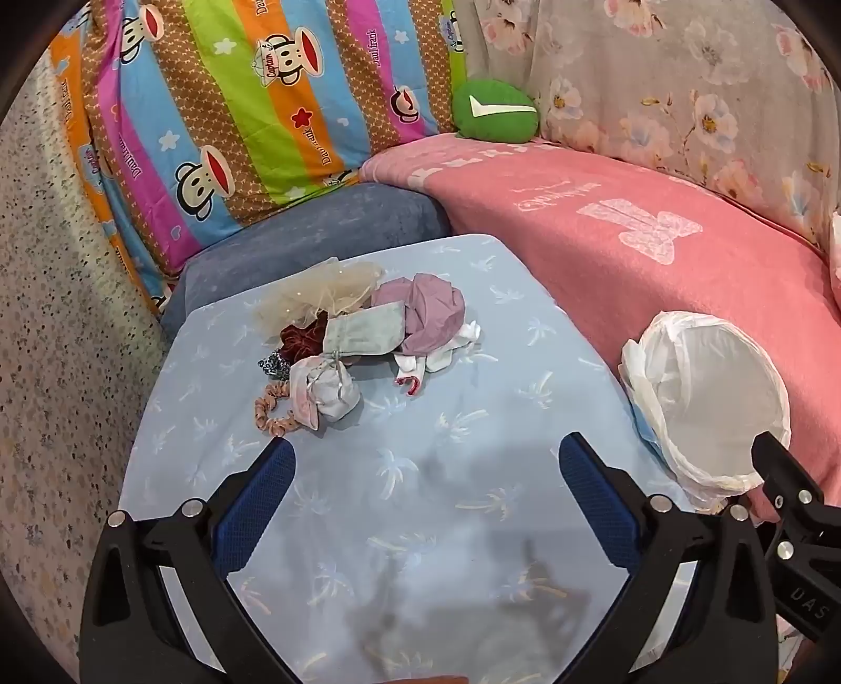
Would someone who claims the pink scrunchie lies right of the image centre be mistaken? yes
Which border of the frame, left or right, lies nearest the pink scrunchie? left
